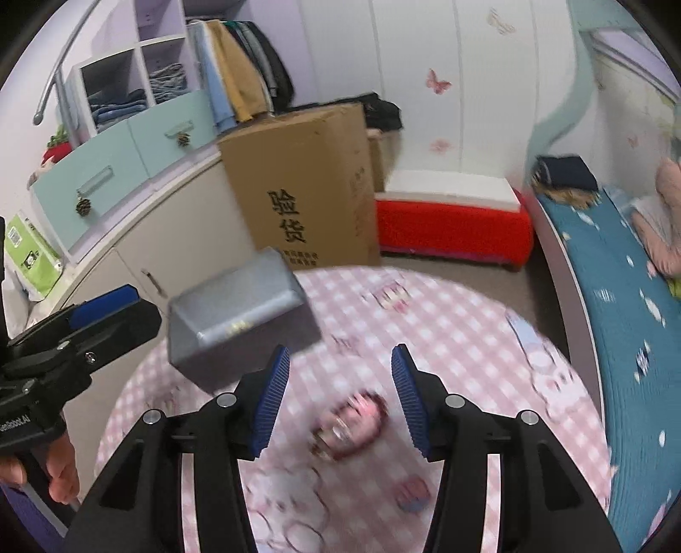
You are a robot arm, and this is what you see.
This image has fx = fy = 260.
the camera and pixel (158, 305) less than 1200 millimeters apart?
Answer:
yes
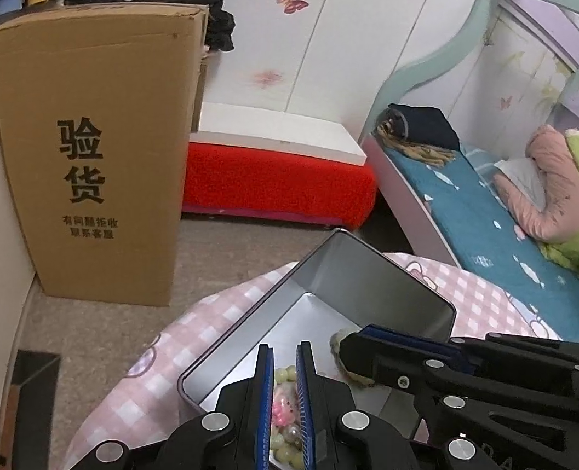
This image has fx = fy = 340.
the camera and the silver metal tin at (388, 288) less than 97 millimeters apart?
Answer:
no
